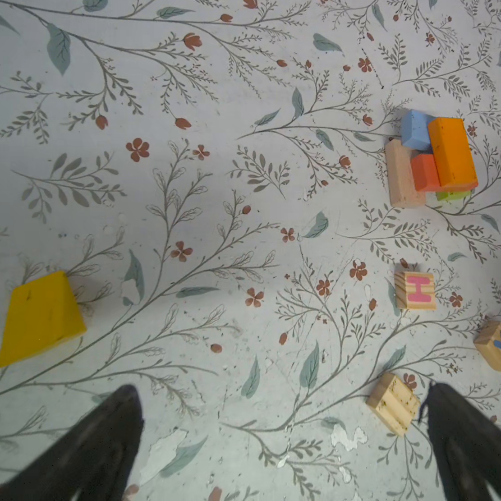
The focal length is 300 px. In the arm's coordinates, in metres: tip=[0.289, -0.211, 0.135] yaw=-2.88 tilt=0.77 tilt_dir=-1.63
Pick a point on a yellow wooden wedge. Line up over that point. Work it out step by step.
Yellow wooden wedge: at (39, 319)
Where the gripper would land: (230, 352)
Gap right in the picture: about -0.109 m
Gap up in the picture: about 0.023 m
Picture right, in the arm's axes = (cos(yaw), sin(yaw)) = (cos(-2.88), sin(-2.88)) = (-0.966, -0.259)
Picture up, in the arm's axes = (-sin(yaw), cos(yaw)) = (0.259, -0.966)
Move = gap right * picture right + gap up * picture up = -0.109 * (-0.966, -0.259) + 0.023 * (0.259, -0.966) = (0.111, 0.006) m
New position = tip + move = (0.289, -0.211) + (0.111, 0.006) = (0.400, -0.205) m
Distance to move = sqrt(0.111^2 + 0.006^2) = 0.111 m
Lined up before the move (within 0.02 m)? 0.111 >= 0.02, so no
